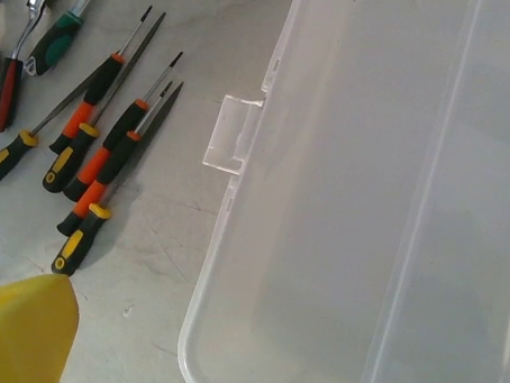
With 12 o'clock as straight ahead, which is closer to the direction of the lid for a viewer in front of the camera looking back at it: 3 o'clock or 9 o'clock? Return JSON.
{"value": "9 o'clock"}
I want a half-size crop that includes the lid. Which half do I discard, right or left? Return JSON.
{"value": "left"}
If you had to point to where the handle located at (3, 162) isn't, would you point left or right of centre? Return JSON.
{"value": "right"}
